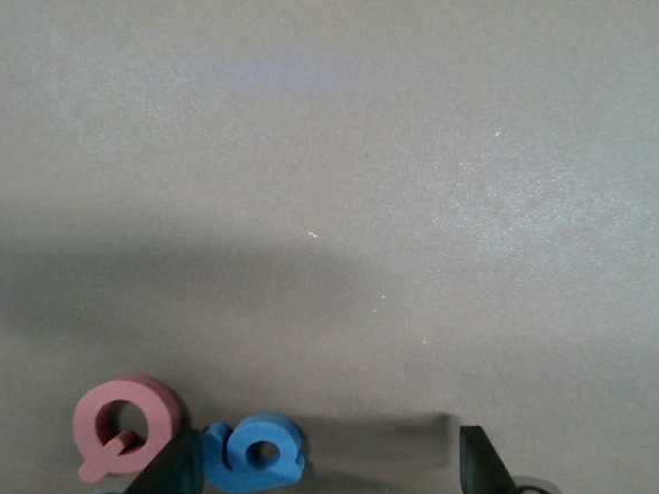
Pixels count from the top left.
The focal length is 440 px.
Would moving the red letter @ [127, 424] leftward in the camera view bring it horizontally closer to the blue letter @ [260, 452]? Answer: No
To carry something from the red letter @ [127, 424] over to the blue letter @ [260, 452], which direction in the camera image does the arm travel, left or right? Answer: Right
